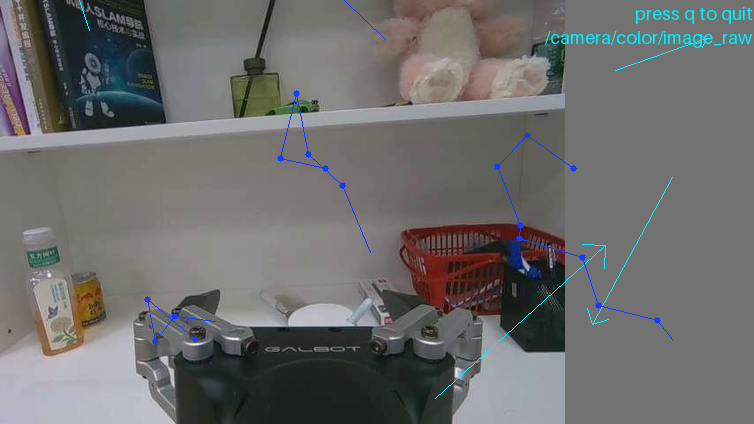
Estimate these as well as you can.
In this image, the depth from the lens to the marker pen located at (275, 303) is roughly 653 mm.
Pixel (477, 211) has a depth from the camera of 710 mm.
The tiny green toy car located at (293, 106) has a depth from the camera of 510 mm.
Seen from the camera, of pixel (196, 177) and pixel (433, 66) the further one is pixel (196, 177).
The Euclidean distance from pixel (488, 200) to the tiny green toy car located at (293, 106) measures 466 mm.
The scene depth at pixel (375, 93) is 665 mm.
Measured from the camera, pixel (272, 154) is 698 mm away.
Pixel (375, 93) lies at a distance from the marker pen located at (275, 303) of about 443 mm.
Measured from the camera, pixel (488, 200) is 704 mm away.
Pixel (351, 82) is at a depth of 663 mm.
